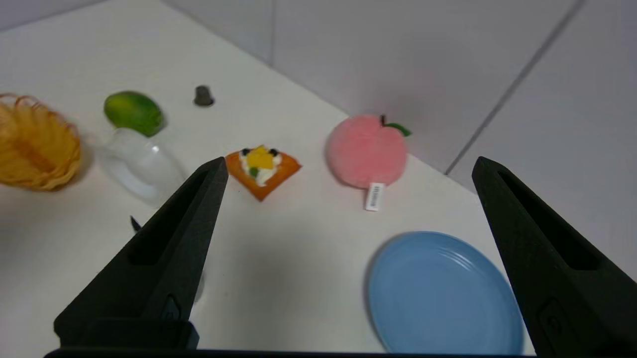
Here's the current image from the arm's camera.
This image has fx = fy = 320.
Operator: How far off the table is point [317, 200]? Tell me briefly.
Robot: Point [317, 200] is 0.0 inches above the table.
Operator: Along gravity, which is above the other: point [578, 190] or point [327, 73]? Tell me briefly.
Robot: Of point [578, 190] and point [327, 73], point [578, 190] is higher.
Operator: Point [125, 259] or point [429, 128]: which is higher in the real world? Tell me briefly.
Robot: Of point [125, 259] and point [429, 128], point [125, 259] is higher.
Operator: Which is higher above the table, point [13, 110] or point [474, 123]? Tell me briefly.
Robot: Of point [13, 110] and point [474, 123], point [474, 123] is higher.
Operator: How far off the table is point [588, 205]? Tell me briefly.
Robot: Measured up from the table, point [588, 205] is at 3.8 inches.
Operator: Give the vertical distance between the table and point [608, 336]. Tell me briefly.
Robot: Point [608, 336] is 13.9 inches above the table.
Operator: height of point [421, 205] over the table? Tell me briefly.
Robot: Point [421, 205] is 0.0 inches above the table.
